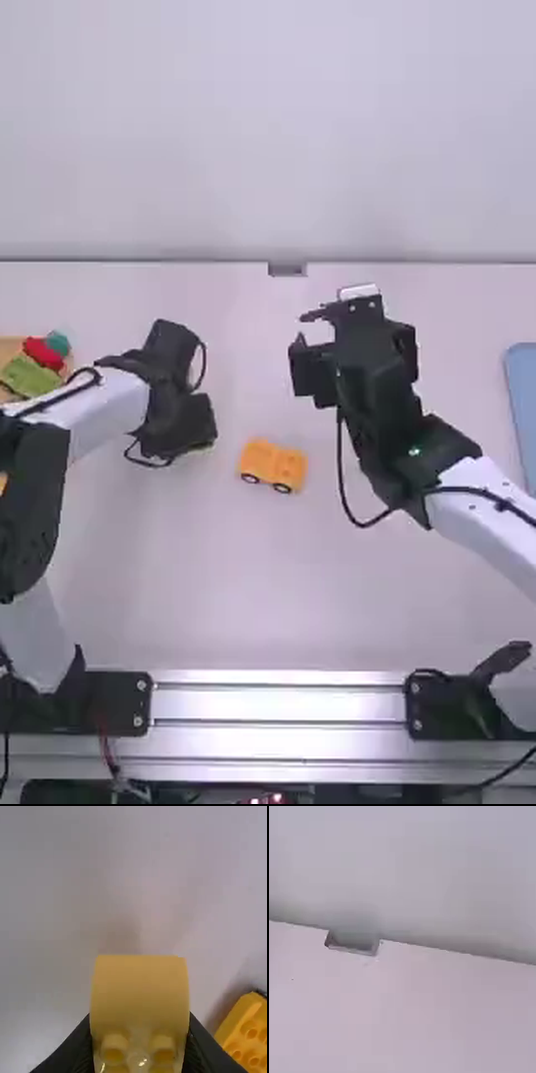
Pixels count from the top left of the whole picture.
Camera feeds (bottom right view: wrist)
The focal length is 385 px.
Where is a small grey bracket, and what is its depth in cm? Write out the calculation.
Pixel: (352, 942)
Edges: (327, 936), (379, 946)
Apparent span = √((379 − 327)² + (946 − 936)²) = 53 px
Actual span ≈ 6.8 cm
Distance = focal length × actual span / apparent span = 385 × 6.8 / 53 = 49.4 cm
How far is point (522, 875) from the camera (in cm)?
41.3
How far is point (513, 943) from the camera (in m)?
0.482
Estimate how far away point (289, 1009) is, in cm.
41.0
